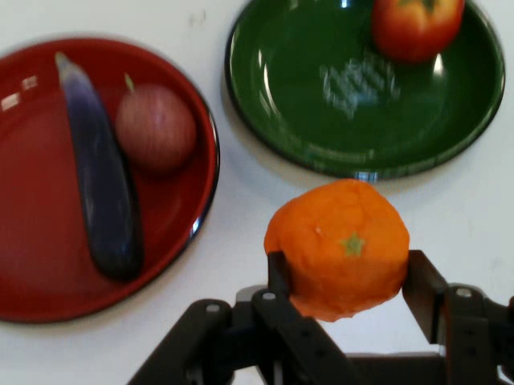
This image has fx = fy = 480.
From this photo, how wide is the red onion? ~65 mm
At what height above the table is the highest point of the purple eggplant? ~40 mm
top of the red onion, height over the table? ~56 mm
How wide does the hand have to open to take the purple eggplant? ~36 mm
